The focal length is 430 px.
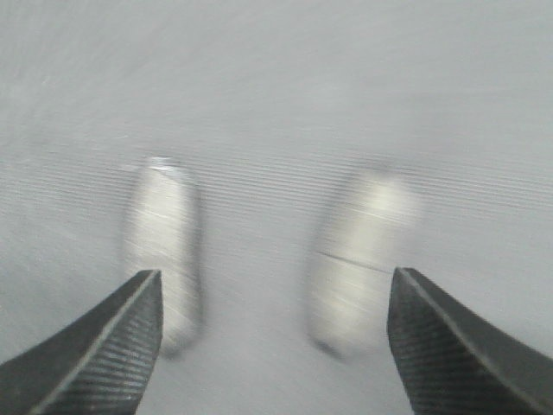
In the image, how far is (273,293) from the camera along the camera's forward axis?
0.253m

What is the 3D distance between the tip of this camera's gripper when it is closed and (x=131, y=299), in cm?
4.1

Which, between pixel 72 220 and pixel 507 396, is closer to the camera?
pixel 507 396

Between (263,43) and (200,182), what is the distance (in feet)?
0.301

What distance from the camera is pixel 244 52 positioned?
258mm

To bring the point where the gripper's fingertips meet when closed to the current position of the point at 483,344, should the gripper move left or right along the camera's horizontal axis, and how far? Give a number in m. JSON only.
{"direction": "right", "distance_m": 0.038}

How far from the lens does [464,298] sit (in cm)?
24.9

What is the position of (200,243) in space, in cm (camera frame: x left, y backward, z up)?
(4.4, -25.4, -3.0)

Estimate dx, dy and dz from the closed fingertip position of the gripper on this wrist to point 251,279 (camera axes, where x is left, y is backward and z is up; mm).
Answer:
(14, -133, -21)

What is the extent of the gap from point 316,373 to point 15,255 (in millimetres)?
192

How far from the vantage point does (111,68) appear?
26.0 centimetres

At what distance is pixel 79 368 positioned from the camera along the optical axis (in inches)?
2.84

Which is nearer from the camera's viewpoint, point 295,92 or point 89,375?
point 89,375

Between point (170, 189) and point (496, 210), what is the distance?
19.1cm

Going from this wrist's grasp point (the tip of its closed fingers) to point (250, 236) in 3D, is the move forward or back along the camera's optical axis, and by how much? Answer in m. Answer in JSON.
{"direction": "forward", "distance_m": 0.134}

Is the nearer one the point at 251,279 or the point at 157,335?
the point at 157,335

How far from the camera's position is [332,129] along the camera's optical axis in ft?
0.836

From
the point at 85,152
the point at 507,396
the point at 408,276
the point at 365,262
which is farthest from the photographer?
the point at 85,152

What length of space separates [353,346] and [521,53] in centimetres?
19.8

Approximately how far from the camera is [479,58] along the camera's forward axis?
253 mm

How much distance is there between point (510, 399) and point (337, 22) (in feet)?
0.766

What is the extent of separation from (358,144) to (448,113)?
5.5 cm

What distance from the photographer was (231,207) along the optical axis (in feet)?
0.837

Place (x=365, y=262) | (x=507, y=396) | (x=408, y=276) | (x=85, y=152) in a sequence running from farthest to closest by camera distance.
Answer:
(x=85, y=152), (x=365, y=262), (x=408, y=276), (x=507, y=396)

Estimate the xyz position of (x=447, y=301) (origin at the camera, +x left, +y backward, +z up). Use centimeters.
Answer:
(-3.9, -9.7, -2.4)

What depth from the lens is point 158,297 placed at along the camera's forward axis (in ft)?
0.378

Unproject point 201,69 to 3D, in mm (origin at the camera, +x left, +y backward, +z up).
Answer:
(44, -258, 75)
